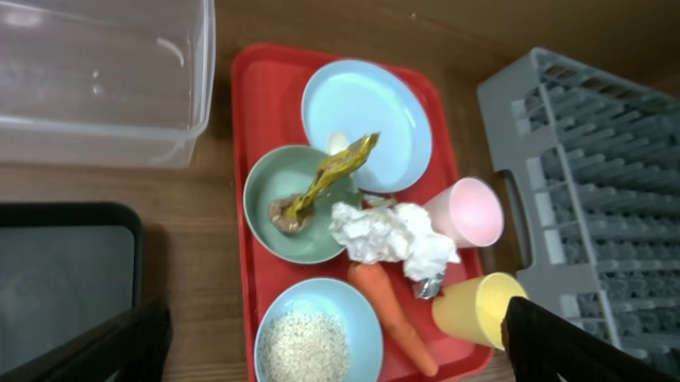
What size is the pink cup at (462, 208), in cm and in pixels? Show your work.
Real size ≈ 7.4 cm
Edge pixels: (449, 188), (487, 245)
Size in pixels = sqrt((487 - 449)^2 + (245 - 188)^2) = 69 px
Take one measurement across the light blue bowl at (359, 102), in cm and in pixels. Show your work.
Real size ≈ 18.6 cm
Edge pixels: (313, 75), (423, 172)
Size in pixels = sqrt((423 - 313)^2 + (172 - 75)^2) = 147 px
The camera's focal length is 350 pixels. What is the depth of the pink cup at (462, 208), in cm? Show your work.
Distance = focal length * real size / size in pixels = 350 * 7.4 / 69 = 37.5 cm
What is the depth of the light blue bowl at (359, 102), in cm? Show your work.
Distance = focal length * real size / size in pixels = 350 * 18.6 / 147 = 44.3 cm
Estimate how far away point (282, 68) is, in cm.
43.2
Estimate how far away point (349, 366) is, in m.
0.331
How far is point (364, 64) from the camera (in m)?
0.462
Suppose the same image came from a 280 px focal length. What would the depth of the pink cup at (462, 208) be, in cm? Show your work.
Distance = focal length * real size / size in pixels = 280 * 7.4 / 69 = 30.0 cm
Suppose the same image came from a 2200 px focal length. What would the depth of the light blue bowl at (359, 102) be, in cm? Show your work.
Distance = focal length * real size / size in pixels = 2200 * 18.6 / 147 = 278.4 cm
